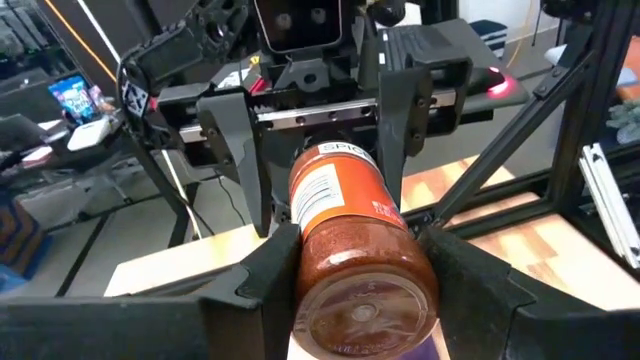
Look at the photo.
From the camera's viewpoint, the farther of the spot at [605, 163] and the shiny silver rail at [310, 113] is the spot at [605, 163].
Of the spot at [178, 223] and the spot at [312, 109], the one farther from the camera is the spot at [178, 223].
Out of the spot at [597, 60] and the spot at [45, 137], closest to the camera is the spot at [597, 60].
In this image, the depth of the spot at [305, 234] is roughly 9.8 cm.
The spot at [604, 231] appears at a camera distance of 41.9 cm.
